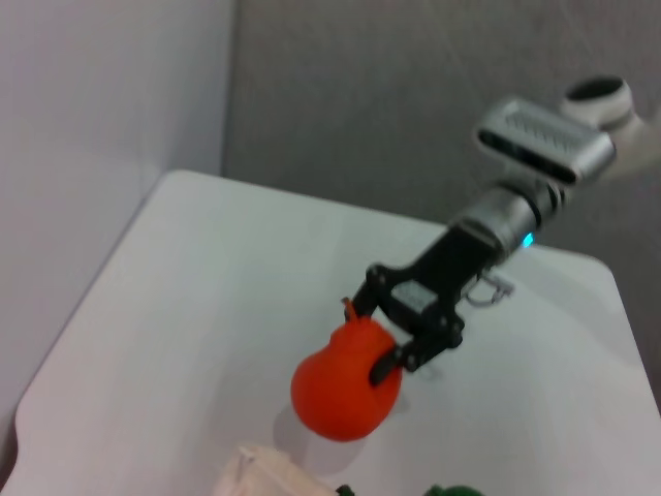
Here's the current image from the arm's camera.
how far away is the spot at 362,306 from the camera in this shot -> 48.0 centimeters.
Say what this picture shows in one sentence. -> A robot arm with a black gripper holds a red-orange, fruit-like object over a white table.
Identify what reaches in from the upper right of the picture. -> A robot arm with a gripper
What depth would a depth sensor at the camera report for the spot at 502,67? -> 94.6 centimeters.
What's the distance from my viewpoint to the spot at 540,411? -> 59.9 centimeters.
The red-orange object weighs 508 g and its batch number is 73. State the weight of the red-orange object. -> 508 g
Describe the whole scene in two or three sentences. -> A silver and black robot arm reaches in from the upper right, its gripper holding a rounded red-orange object with a stem-like top. Below it is a white table with rounded corners, with a dark grey surface behind and a pale panel on the left. Part of a beige item and some green shapes show at the bottom edge.
